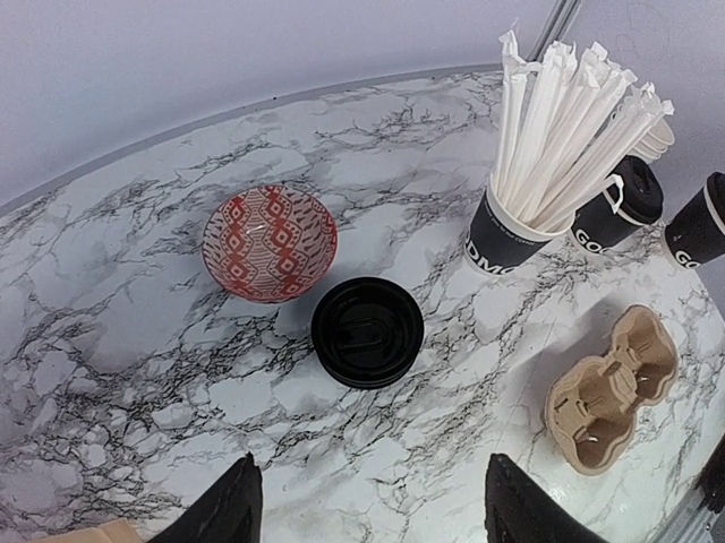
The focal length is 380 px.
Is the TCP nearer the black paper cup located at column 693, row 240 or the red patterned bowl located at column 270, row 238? The red patterned bowl is nearest.
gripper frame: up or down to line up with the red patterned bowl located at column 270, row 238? Move down.
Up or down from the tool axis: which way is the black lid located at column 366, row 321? The gripper should go down.
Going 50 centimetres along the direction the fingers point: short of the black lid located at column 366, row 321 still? No
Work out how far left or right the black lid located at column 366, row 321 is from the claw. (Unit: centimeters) Something like 0.4 centimetres left.
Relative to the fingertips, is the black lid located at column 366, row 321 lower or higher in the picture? In the picture, the black lid located at column 366, row 321 appears higher than the fingertips.
